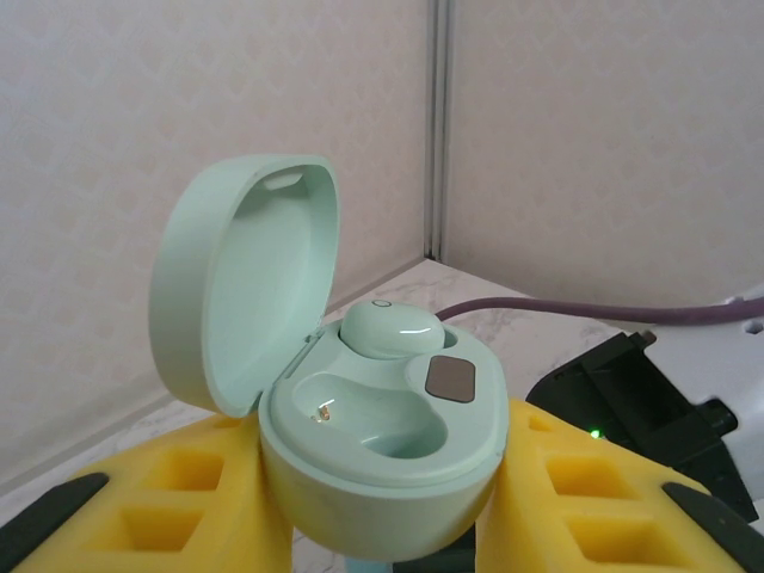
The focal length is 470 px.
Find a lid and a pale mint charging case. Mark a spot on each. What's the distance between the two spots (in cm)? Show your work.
Lid: at (239, 281), depth ≈ 8.0 cm
Pale mint charging case: at (382, 466), depth ≈ 5.9 cm
Gap across the image ≈ 3.4 cm
Depth gap = 8.0 - 5.9 = 2.1 cm
Straight-line distance = √(gap across the image² + depth gap²) = √(3.4² + 2.1²) = 4.0 cm
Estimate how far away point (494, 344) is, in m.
0.70
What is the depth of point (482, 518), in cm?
7.4
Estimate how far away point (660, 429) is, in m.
0.17
